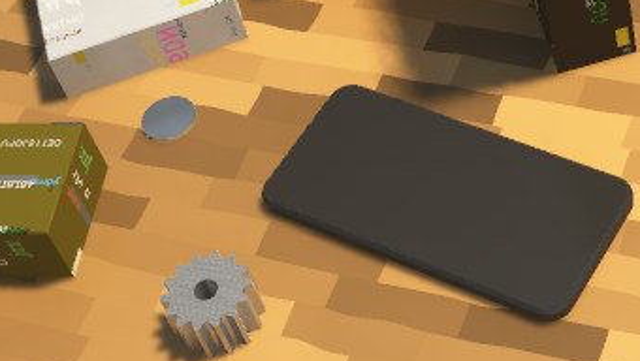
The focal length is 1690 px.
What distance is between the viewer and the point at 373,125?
2.459 ft

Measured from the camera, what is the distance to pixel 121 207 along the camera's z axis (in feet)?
2.51

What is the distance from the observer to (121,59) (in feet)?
2.63

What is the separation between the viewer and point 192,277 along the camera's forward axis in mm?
705

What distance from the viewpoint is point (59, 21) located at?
80.5 cm
